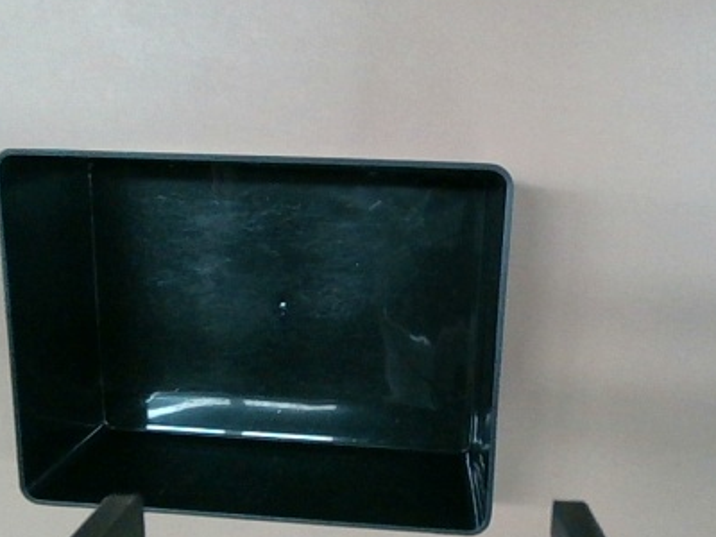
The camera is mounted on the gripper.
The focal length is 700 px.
farther target (the surface at column 224, row 158, the surface at column 142, row 407) = surface at column 142, row 407
the surface at column 409, row 317 observed depth (cm) = 52
estimated depth of the surface at column 534, row 176 (cm) = 49
3D distance between the surface at column 294, row 102 and the surface at column 332, row 351 (cm) = 19
camera depth of the surface at column 294, row 102 (cm) = 51
